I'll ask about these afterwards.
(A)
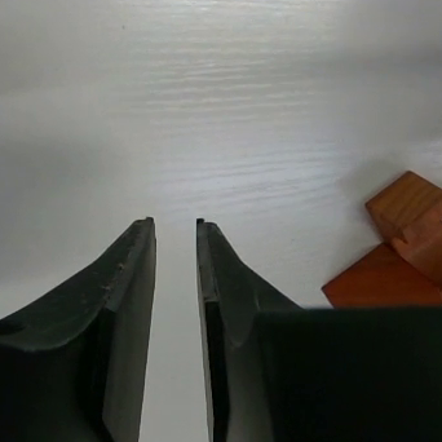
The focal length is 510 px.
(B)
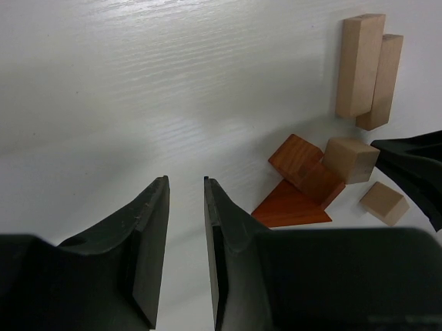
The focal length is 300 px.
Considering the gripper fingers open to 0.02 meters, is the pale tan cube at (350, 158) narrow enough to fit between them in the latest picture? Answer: No
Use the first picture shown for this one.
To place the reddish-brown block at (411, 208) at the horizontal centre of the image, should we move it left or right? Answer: Left
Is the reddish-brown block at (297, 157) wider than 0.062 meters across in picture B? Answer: No
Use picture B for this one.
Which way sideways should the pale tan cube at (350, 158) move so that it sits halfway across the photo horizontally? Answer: Left
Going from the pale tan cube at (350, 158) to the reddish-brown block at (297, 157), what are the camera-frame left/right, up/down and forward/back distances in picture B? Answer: Left by 0.050 meters / up by 0.001 meters / back by 0.019 meters
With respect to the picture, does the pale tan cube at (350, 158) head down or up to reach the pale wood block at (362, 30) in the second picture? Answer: Up
